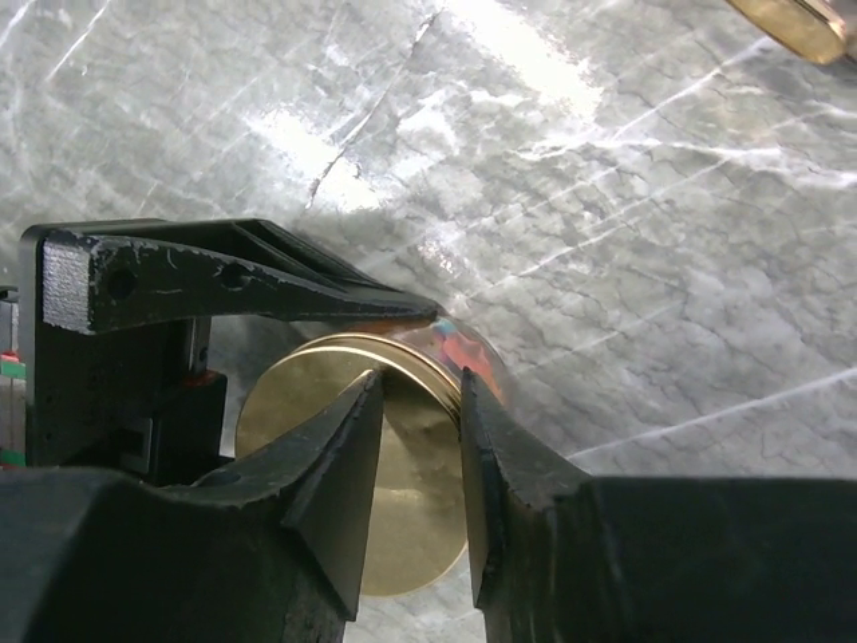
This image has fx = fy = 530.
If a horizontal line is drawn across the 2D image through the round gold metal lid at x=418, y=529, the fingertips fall above it.
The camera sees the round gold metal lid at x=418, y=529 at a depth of 15 cm.
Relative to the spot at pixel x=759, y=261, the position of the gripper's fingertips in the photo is lower.
